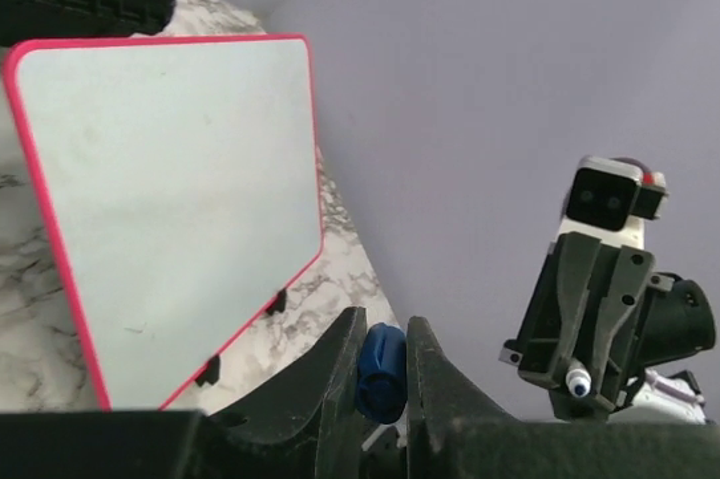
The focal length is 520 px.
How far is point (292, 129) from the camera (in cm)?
64.1
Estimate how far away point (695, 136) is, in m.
0.75
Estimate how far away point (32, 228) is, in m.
0.44
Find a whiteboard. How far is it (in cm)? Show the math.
Location: (170, 147)
Edges: (154, 39), (181, 389)
Span in the image = √((181 − 154)² + (389 − 39)²) = 351 px
Real span ≈ 30.0 cm
Depth = focal length × real span ÷ span in the image = 520 × 30.0 ÷ 351 = 44.4 cm
